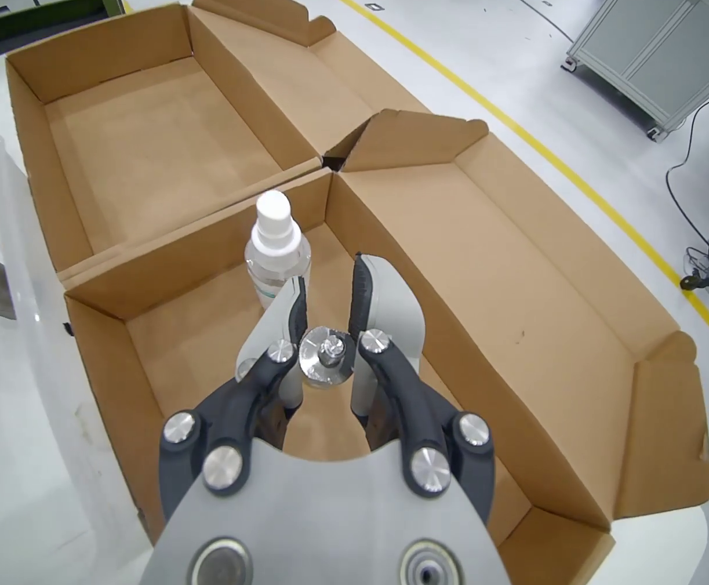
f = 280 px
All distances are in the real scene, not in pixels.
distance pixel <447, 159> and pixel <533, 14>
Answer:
Best guess: 374.9 centimeters.
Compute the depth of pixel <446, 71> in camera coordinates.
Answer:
That's 159.6 centimeters.
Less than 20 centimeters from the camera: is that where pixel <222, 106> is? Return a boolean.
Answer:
False
